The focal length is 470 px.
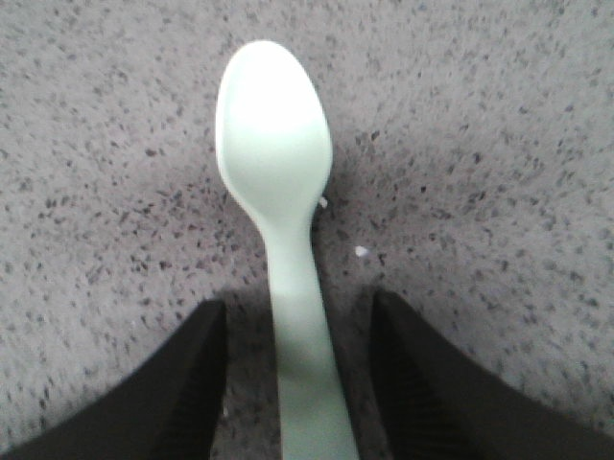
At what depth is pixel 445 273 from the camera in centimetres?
13.3

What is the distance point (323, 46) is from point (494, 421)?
119 mm

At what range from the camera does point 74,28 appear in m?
0.154

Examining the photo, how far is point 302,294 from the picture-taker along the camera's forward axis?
122 millimetres

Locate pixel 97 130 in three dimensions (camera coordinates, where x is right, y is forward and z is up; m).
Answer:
(-0.060, 0.145, 0.024)

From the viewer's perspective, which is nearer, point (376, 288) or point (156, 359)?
point (156, 359)

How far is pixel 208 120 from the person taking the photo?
0.145m

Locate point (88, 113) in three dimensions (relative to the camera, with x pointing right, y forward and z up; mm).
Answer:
(-63, 147, 29)

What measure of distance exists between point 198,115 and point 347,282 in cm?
6.8

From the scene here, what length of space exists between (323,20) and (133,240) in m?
0.091

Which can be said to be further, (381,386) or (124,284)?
(124,284)

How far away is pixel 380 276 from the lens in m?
0.133

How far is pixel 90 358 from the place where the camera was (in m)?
0.129

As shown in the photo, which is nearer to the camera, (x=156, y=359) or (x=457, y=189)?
(x=156, y=359)

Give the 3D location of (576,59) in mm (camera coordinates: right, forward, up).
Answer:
(88, 149, 47)

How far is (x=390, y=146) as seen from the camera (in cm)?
14.2

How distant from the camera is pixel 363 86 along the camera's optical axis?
147 mm

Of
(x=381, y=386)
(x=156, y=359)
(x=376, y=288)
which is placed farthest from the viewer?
(x=376, y=288)

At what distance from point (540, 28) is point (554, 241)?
0.227 ft

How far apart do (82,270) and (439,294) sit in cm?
10.0

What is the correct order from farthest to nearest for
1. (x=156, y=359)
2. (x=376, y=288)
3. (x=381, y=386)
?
1. (x=376, y=288)
2. (x=381, y=386)
3. (x=156, y=359)

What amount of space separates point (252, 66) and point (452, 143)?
2.50 inches

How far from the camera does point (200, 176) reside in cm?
14.1
